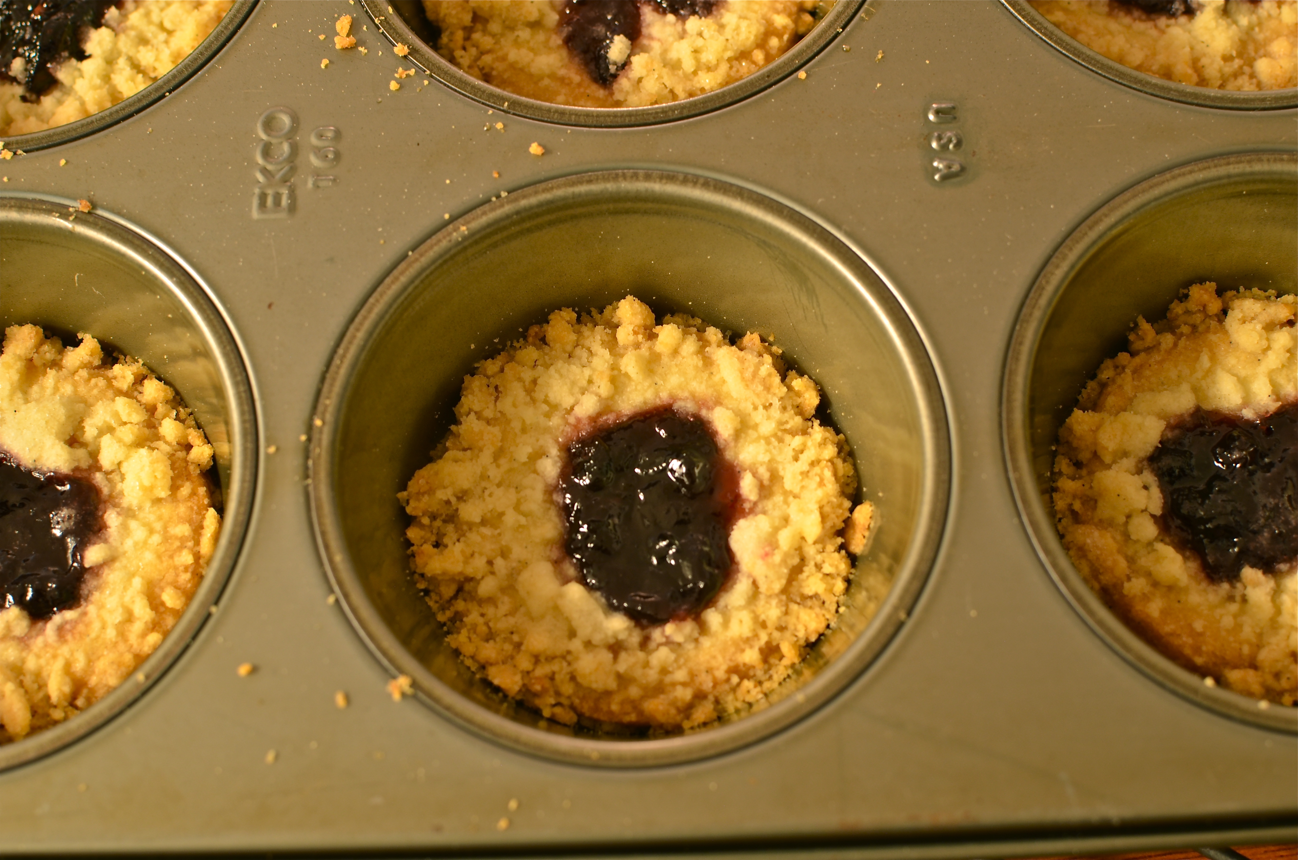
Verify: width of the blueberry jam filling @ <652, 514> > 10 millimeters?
yes
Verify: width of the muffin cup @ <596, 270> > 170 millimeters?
no
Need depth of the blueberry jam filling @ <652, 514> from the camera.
roughly 138 millimeters
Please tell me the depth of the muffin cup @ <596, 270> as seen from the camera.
roughly 147 millimeters
